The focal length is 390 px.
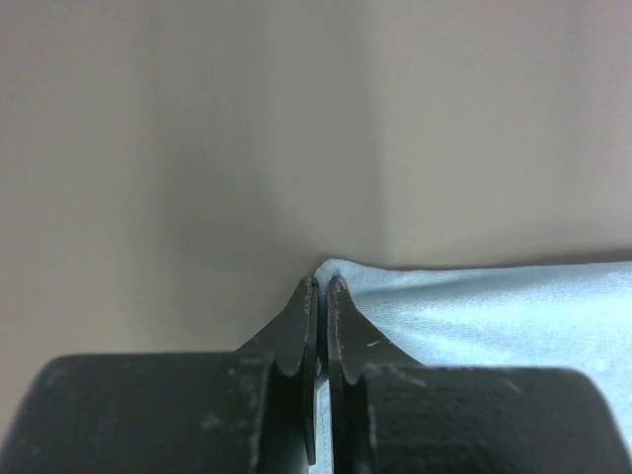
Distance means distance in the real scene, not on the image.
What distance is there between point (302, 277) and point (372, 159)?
0.165ft

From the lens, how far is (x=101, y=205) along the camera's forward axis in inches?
5.46

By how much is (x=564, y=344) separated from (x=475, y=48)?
116mm

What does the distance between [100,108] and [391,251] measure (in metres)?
0.115

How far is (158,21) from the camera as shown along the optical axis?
12.8 cm

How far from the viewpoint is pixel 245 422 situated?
0.104 ft

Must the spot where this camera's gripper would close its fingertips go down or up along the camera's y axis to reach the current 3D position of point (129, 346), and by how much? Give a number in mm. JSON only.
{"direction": "down", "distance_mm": 23}

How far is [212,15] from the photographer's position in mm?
128

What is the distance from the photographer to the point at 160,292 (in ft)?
0.478

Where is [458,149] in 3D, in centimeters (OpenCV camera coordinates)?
(5.0, -3.2, 13.9)

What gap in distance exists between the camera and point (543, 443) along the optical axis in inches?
1.16

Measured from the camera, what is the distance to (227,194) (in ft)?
0.457

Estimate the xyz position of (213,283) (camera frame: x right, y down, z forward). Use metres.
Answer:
(-0.041, 0.017, 0.146)

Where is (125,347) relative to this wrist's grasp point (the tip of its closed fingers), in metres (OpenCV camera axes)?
(-0.077, 0.024, 0.000)

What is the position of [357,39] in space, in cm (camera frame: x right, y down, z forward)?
(1.3, -6.7, 13.1)

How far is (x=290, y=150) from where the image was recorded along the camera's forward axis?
137mm

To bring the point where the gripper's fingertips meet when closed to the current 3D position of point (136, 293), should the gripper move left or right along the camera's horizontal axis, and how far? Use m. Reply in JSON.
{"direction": "left", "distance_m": 0.071}

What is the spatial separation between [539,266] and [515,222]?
0.80 inches

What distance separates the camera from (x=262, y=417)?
1.37 inches

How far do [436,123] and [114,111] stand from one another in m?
0.113

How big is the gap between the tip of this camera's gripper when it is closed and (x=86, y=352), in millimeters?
96

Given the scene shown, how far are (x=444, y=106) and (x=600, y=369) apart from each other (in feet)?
0.400
